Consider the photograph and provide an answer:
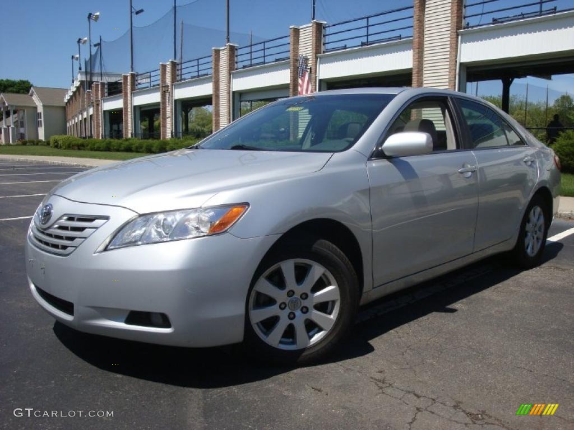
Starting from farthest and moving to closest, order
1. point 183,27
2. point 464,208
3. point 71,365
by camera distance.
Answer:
1. point 183,27
2. point 464,208
3. point 71,365

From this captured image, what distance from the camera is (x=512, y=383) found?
307 centimetres

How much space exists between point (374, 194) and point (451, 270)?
124cm

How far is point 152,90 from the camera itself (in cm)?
4269

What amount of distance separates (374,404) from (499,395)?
67 centimetres

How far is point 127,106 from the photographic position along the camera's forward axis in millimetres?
47219

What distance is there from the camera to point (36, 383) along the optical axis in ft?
9.98

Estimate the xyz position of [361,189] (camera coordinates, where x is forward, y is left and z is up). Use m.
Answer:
(3.46, -0.45, 0.15)

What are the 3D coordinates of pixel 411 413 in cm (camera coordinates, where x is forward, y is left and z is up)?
(274, -60, -95)

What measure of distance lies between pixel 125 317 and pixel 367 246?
1.48 m

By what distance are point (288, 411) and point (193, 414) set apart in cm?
45

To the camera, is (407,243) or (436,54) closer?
(407,243)

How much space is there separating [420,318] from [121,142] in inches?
1525

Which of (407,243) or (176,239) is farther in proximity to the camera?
(407,243)

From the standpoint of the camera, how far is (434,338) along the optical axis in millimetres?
3705

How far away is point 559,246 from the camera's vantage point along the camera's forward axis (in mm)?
6715

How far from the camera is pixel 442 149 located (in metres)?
4.30

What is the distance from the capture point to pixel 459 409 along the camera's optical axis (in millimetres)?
2785

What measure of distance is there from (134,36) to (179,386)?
162 feet

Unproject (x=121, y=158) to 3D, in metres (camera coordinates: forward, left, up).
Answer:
(27.16, 7.85, 2.68)

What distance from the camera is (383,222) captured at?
3.56m

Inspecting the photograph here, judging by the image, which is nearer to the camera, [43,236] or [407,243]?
[43,236]

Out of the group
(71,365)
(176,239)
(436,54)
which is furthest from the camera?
(436,54)
